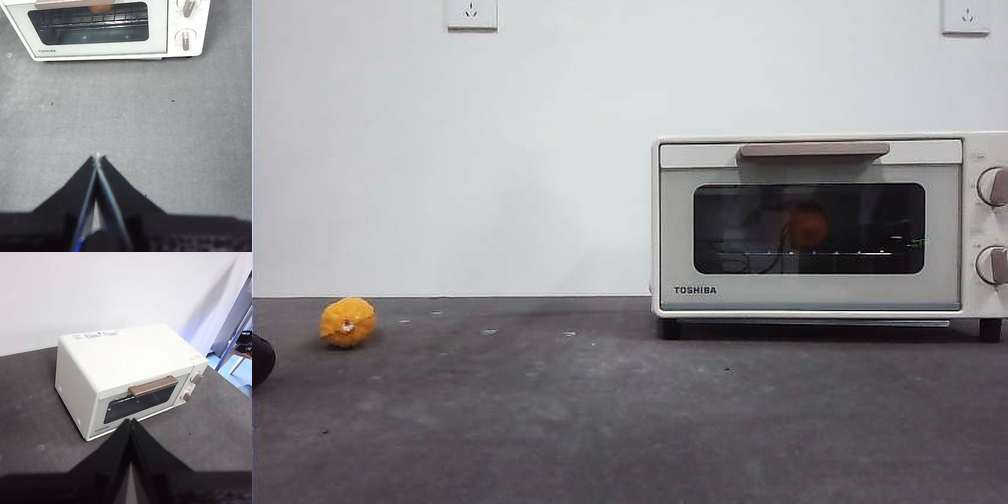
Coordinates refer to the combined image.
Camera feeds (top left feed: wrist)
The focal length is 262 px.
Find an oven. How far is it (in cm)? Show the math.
Location: (164, 24)
Edge pixels: (7, 17), (208, 17)
Span in pixels = 208 - 7 = 201 px
True span ≈ 36.2 cm
Distance from the camera = focal length * true span / span in pixels = 262 * 36.2 / 201 = 47.2 cm
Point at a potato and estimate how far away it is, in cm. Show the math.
Location: (100, 7)
Edge pixels: (90, 10), (111, 7)
Span in pixels = sqrt((111 - 90)^2 + (10 - 7)^2) = 21 px
True span ≈ 3.8 cm
Distance from the camera = focal length * true span / span in pixels = 262 * 3.8 / 21 = 47.4 cm
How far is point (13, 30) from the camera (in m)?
0.715
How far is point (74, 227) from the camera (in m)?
0.070
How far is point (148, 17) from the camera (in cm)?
46.2
